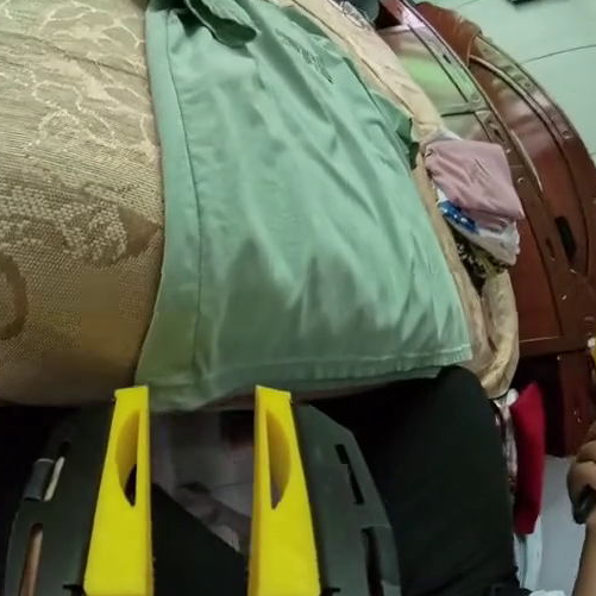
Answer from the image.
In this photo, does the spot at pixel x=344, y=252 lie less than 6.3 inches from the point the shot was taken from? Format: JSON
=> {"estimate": false}
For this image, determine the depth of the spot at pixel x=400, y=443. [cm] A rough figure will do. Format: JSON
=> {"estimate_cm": 47}
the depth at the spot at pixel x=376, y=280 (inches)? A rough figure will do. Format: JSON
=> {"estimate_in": 12}
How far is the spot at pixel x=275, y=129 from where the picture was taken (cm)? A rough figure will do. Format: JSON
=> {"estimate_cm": 24}
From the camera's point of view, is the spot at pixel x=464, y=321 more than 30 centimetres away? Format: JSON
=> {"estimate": true}
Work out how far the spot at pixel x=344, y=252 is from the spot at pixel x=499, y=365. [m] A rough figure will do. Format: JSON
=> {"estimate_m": 0.89}
